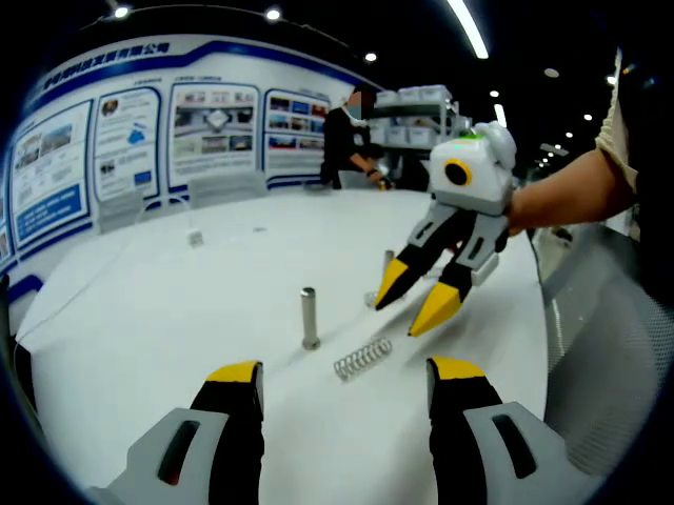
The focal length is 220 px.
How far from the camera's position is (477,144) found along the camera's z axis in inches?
5.57

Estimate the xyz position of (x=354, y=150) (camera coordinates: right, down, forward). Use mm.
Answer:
(96, -750, 1439)

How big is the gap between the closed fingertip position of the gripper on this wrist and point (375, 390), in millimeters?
56

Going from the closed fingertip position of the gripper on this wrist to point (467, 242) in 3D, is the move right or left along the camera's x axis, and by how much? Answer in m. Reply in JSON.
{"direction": "right", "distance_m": 0.106}

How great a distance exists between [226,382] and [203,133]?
223.8 centimetres

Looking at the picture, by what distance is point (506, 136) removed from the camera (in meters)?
0.132

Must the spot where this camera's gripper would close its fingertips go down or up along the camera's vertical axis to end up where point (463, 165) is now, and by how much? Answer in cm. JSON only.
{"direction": "up", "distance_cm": 13.4}

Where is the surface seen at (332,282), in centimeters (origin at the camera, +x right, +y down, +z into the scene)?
(-1.1, 3.3, 30.0)

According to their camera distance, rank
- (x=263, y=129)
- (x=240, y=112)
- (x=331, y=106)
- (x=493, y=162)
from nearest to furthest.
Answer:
(x=493, y=162) → (x=240, y=112) → (x=263, y=129) → (x=331, y=106)

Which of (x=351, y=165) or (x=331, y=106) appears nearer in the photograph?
(x=351, y=165)

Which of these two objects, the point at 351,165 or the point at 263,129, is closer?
the point at 351,165

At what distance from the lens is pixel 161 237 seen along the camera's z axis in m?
0.472

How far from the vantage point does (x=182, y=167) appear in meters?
1.512

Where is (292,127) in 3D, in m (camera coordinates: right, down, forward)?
(-0.550, -1.481, 2.195)

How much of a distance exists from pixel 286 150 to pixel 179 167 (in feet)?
3.936

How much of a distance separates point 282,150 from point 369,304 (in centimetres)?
242.7

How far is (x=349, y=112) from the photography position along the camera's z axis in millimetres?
1424

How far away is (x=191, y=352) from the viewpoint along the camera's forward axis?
0.525 feet

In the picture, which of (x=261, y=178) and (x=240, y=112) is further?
(x=240, y=112)

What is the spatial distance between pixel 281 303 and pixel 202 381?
130 millimetres

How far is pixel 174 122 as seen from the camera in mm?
1274

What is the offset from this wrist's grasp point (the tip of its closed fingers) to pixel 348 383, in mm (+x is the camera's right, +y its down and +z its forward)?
(2, 38, 37)

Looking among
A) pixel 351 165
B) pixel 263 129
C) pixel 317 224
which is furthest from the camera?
pixel 263 129

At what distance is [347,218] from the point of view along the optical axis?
66.4 cm

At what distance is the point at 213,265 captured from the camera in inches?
12.94

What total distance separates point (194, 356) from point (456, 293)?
22.9 centimetres

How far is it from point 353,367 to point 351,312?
0.251 feet
